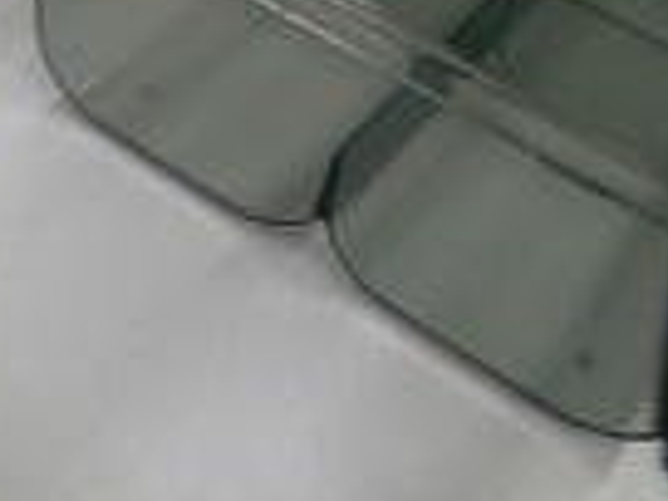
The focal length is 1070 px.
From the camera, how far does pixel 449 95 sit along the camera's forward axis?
14.0cm

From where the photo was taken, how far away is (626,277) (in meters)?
0.143

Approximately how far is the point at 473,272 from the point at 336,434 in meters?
0.031

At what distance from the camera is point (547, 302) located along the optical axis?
0.505ft

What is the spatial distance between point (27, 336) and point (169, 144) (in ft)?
0.137

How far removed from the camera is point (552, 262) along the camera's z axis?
0.149m

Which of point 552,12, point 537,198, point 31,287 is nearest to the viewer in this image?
point 537,198

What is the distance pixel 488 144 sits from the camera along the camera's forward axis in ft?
0.461

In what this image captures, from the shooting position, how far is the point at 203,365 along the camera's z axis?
0.163 m

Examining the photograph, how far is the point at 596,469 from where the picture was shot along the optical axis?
0.167 metres

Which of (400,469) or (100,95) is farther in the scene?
(100,95)

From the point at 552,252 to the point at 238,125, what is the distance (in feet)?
0.170

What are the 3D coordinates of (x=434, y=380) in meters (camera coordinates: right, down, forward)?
(0.015, 0.020, 0.171)

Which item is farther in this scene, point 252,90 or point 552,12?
point 552,12

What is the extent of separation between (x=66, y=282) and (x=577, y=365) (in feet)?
0.256

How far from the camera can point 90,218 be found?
0.176m

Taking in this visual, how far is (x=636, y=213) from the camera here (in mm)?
135

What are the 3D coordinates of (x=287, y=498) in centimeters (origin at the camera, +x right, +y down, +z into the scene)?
(-0.7, 3.5, 15.2)

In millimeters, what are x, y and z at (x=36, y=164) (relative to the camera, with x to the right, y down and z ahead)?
(-52, -15, 181)

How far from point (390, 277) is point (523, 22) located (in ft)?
0.275

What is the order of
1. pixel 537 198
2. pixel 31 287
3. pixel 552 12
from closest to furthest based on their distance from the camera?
pixel 537 198 → pixel 31 287 → pixel 552 12

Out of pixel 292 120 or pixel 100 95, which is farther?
pixel 100 95

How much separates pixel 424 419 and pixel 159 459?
0.041 meters
